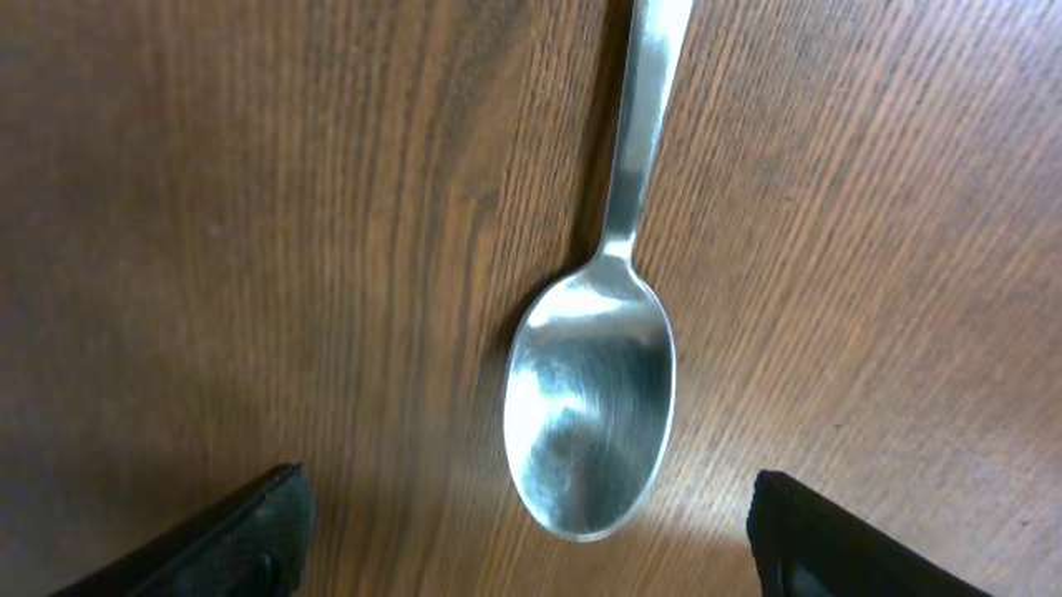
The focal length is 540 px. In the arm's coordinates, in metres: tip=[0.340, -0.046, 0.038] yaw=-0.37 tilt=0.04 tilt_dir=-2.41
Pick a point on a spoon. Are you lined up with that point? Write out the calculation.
Spoon: at (591, 357)
Where the gripper would land: (529, 361)
Gap right in the image ≈ 0.015 m
Gap up in the image ≈ -0.001 m
Image right, in the arm's axes = (cos(yaw), sin(yaw)) = (cos(-0.37), sin(-0.37)) = (0.932, -0.362)
Image up, in the arm's axes = (-sin(yaw), cos(yaw)) = (0.362, 0.932)
Move = gap right × image right + gap up × image up = 0.015 × (0.932, -0.362) + (-0.001) × (0.362, 0.932) = (0.014, -0.006) m
Target = tip + move = (0.340, -0.046) + (0.014, -0.006) = (0.354, -0.052) m
Length of the move = √(0.014² + (-0.006)²) = 0.015 m
Lined up (within 0.02 m)? 0.015 < 0.02, so yes
